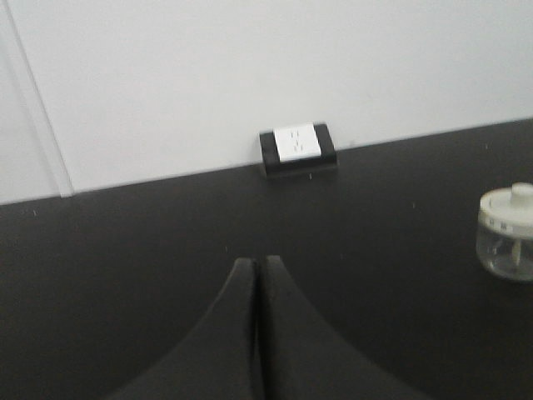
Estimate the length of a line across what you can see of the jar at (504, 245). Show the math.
Real size ~ 9.8 cm
Edge pixels: (504, 188), (504, 277)
Size in the image = 277 - 188 = 89 px
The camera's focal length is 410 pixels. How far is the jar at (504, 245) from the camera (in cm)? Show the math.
Distance from the camera = focal length * real size / size in the image = 410 * 9.8 / 89 = 45.1 cm
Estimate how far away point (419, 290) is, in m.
0.452
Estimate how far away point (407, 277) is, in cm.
47.5
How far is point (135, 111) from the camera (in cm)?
84.1
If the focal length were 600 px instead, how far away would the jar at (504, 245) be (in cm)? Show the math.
Distance from the camera = focal length * real size / size in the image = 600 * 9.8 / 89 = 66.1 cm
